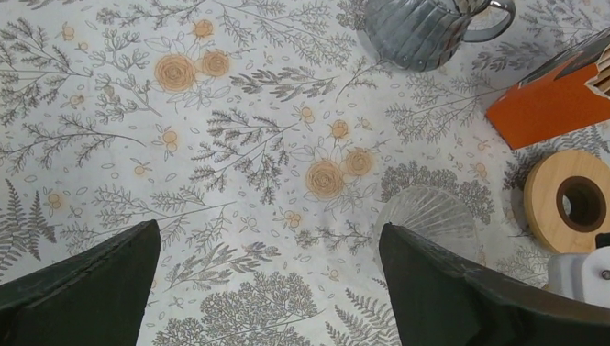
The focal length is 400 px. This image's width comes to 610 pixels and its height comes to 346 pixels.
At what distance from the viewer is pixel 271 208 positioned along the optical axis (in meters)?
0.382

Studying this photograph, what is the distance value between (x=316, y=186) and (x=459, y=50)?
0.776 feet

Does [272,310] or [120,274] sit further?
[272,310]

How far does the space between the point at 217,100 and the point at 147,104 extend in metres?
0.068

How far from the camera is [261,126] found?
39.5cm

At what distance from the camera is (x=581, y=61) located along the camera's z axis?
366 mm

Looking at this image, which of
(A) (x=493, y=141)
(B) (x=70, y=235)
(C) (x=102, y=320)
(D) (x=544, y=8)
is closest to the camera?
(C) (x=102, y=320)

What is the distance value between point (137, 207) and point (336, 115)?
218mm

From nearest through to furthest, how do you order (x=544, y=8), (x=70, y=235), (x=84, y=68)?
(x=70, y=235) < (x=84, y=68) < (x=544, y=8)

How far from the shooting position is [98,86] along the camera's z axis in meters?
0.363

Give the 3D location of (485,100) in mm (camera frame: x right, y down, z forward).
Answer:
(205, -82, 466)

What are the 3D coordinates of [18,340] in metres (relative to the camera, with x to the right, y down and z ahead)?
(-0.050, 0.029, 0.064)

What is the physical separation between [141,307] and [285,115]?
29.8 cm

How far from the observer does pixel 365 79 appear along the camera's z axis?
43.3 centimetres

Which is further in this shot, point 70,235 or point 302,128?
point 302,128

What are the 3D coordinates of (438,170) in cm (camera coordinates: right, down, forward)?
(14.3, -0.3, 43.5)

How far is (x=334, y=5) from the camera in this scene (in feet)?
1.447

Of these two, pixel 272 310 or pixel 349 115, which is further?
pixel 349 115

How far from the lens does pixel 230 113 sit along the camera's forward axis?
390 mm

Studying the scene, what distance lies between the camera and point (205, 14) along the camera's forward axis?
1.320 ft

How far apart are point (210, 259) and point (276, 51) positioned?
0.725 feet

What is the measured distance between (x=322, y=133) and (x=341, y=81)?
63 millimetres

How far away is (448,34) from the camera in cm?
38.7
